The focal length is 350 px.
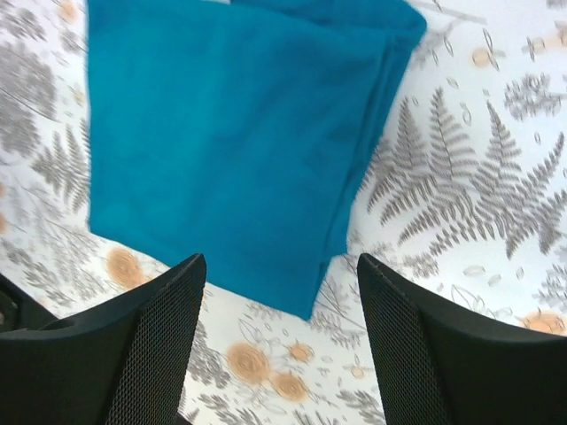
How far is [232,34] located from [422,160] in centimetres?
14.4

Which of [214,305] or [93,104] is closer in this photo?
[93,104]

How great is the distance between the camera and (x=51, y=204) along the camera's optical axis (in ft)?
1.12

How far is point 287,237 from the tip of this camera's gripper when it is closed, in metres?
0.09

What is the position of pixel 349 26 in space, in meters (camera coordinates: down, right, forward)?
(-0.113, 0.039, 0.206)

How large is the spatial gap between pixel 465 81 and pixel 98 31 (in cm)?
25.1

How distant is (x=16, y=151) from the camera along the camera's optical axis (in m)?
0.34

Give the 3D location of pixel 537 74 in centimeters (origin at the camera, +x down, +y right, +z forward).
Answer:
(-7.9, 14.1, 19.2)

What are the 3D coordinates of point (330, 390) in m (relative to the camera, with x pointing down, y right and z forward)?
(0.145, 0.039, 0.288)

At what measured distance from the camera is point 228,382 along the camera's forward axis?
0.32 m

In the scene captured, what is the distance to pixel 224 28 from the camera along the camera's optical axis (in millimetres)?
217

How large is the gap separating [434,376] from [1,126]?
0.43 meters

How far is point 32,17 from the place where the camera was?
11.59 inches

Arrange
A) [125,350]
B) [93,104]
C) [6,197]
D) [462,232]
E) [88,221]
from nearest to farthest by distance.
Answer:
[125,350] → [462,232] → [93,104] → [88,221] → [6,197]

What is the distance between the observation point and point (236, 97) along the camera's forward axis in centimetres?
22.5

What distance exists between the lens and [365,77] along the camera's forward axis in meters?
0.20

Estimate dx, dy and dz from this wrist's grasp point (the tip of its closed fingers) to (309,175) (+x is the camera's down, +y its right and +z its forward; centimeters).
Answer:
(-4.5, 1.8, 7.7)

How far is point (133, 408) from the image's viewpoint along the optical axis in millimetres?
81

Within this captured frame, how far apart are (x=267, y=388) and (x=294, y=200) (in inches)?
7.21

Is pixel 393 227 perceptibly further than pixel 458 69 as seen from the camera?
Yes

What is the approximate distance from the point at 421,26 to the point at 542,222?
138mm

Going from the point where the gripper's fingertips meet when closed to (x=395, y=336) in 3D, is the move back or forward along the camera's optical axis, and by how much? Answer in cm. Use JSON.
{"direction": "back", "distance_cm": 4.9}

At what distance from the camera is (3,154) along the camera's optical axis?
348 millimetres

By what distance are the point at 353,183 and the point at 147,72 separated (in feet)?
0.54

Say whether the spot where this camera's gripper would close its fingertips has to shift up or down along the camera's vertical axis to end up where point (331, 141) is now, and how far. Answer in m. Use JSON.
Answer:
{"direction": "up", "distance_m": 0.066}

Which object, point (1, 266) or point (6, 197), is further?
point (1, 266)

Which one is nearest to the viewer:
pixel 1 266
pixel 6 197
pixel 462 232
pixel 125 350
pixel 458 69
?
pixel 125 350
